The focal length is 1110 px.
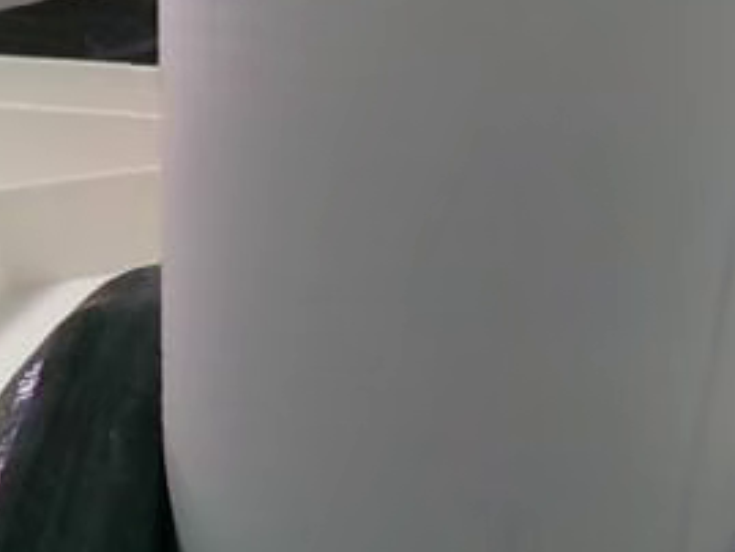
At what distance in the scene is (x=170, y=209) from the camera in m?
0.061

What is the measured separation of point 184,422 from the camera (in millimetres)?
62

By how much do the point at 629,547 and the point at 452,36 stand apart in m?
0.028

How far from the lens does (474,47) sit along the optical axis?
5.3cm

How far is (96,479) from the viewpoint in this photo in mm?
61

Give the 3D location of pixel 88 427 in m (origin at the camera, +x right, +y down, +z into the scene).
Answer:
(-0.016, 0.009, 0.063)

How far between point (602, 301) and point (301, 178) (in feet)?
0.053

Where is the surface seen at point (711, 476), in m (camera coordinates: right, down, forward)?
(0.018, 0.011, 0.061)

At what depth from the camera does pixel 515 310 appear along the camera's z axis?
0.181ft

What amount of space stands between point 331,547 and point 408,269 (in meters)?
0.016

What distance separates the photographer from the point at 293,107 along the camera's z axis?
0.055 m

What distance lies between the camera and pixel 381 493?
58mm

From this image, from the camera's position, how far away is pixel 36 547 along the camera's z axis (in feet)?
0.186

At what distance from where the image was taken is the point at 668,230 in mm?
55

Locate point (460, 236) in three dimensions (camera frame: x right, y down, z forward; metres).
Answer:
(0.004, -0.002, 0.054)

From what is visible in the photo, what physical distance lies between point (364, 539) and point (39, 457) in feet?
0.060
